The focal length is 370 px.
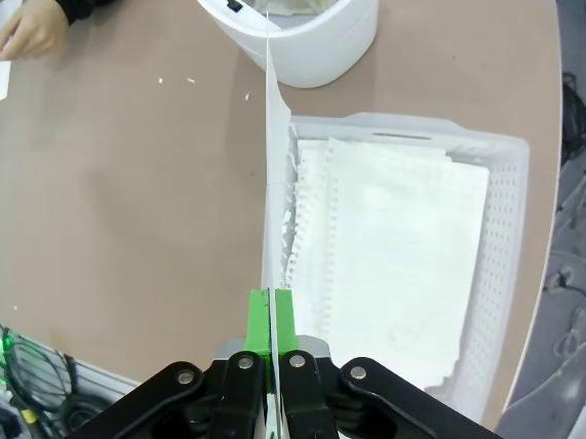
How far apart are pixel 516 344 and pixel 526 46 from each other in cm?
32.2

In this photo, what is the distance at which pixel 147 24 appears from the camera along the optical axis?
387 mm

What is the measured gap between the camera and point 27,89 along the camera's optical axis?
43.1 cm

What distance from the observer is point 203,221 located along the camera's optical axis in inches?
15.39

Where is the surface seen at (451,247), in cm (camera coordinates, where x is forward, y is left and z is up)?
(34.1, -15.3, -2.7)

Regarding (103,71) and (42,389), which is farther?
(42,389)

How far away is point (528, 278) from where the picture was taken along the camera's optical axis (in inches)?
13.13

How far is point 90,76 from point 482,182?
0.47 meters

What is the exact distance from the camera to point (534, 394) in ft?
3.81

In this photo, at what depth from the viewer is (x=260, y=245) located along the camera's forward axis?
381mm

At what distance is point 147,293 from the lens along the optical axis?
41.3 centimetres

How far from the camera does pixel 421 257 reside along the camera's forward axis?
0.35 meters

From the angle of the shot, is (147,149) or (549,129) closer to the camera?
(549,129)

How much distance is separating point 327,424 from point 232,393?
1.08 inches

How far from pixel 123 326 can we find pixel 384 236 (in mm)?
331

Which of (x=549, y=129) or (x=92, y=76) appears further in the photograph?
(x=92, y=76)

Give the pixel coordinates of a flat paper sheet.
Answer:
(277, 178)

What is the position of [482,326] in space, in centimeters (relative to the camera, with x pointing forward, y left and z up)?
(30.6, -17.5, -9.9)
